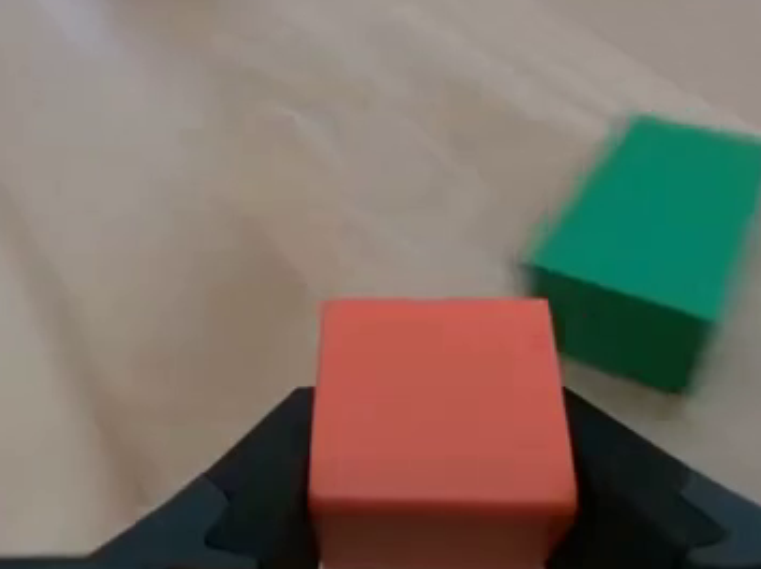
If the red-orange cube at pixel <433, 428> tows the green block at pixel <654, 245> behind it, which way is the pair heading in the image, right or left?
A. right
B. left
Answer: B
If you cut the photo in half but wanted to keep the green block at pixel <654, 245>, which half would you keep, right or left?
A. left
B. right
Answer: B
